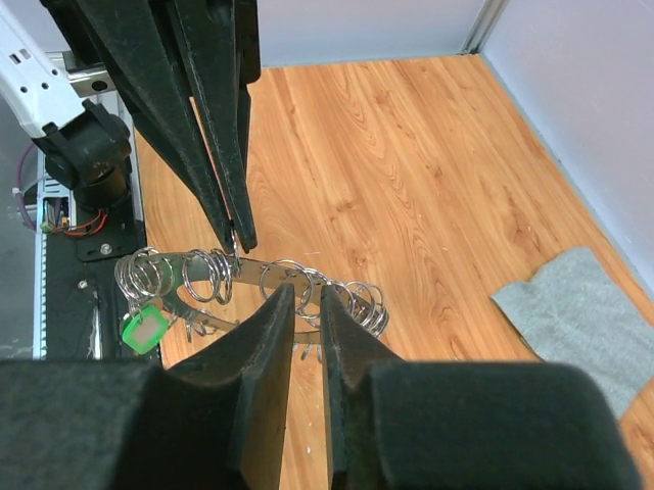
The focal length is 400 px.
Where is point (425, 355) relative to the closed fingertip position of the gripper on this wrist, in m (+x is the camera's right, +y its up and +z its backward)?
(0.137, -0.126, -0.360)

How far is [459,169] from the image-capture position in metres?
0.680

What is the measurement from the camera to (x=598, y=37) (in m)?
0.639

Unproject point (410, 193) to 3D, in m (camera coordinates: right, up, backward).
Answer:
(0.138, 0.078, -0.637)

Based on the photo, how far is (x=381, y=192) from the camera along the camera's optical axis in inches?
24.71

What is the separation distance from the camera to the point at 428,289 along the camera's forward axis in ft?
1.827

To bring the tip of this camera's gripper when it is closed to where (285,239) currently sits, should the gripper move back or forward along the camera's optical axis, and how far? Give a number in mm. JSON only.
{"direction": "forward", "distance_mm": 411}

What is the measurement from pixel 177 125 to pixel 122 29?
30 mm

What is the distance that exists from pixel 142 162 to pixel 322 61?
0.441 m

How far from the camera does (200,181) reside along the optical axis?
0.136m

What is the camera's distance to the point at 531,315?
1.775 ft

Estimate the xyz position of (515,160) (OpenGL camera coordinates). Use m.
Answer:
(0.346, 0.147, -0.713)

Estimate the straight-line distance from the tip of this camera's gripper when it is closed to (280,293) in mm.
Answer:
17

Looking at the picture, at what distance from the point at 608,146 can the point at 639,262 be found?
0.647ft

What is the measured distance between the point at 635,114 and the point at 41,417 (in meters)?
0.792

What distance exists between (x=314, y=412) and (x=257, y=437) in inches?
16.39

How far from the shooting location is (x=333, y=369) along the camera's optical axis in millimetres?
76

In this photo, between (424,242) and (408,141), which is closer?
(424,242)

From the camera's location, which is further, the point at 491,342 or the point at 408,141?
the point at 408,141

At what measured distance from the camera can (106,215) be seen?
1.710ft

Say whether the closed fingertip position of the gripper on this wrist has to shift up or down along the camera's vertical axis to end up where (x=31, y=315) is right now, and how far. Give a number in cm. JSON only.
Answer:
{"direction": "down", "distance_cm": 6.6}

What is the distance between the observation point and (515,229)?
0.635 m

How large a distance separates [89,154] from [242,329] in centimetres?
41.6

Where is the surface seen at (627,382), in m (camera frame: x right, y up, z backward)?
(0.401, -0.185, -0.519)

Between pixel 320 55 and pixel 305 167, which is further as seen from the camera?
pixel 320 55

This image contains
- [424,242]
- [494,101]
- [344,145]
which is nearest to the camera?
[424,242]

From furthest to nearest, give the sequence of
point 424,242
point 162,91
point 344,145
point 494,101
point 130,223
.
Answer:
1. point 494,101
2. point 344,145
3. point 424,242
4. point 130,223
5. point 162,91
